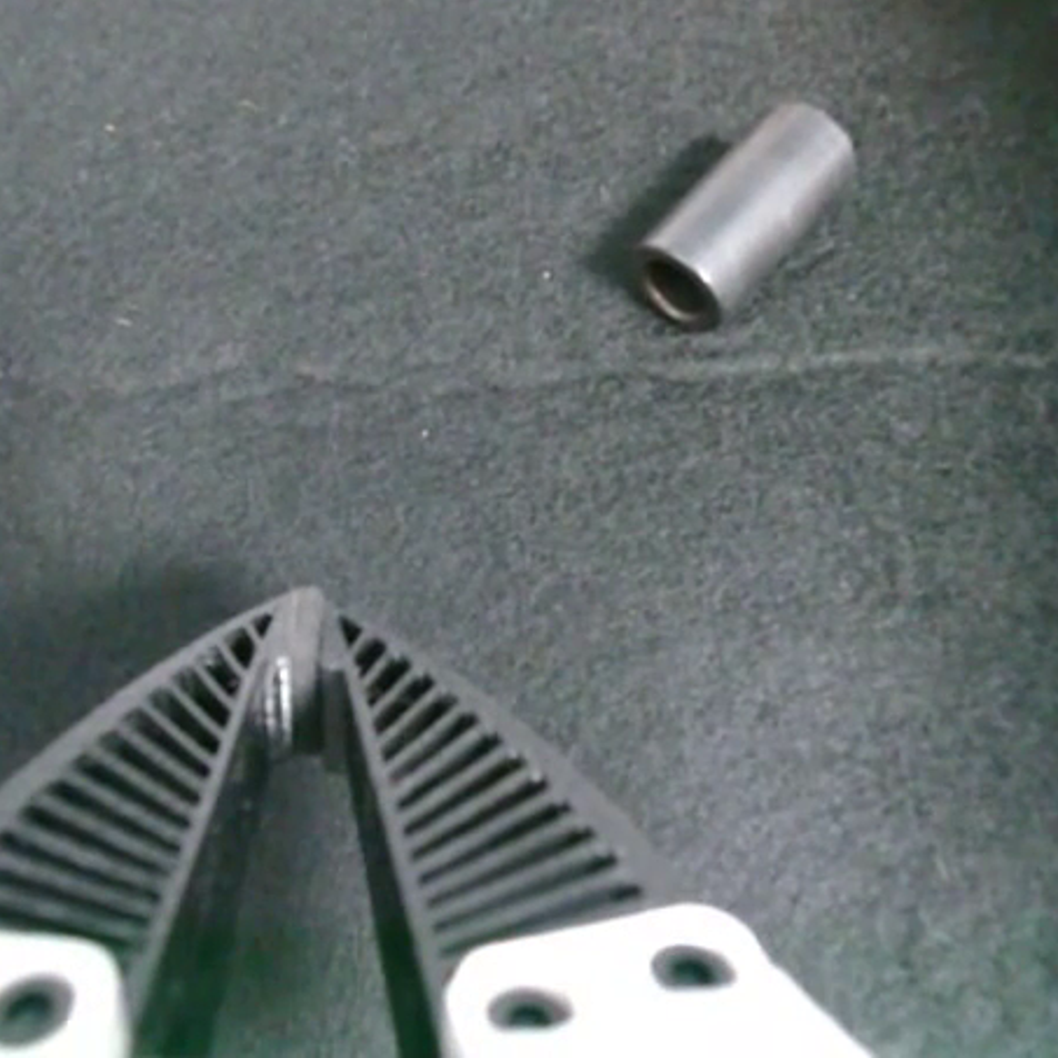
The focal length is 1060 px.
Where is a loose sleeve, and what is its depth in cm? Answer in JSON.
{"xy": [748, 216], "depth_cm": 16.6}
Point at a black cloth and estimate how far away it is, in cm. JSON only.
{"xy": [10, 288], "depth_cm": 18.4}
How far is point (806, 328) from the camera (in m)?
0.168
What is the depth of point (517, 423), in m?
0.167
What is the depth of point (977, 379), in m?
0.162
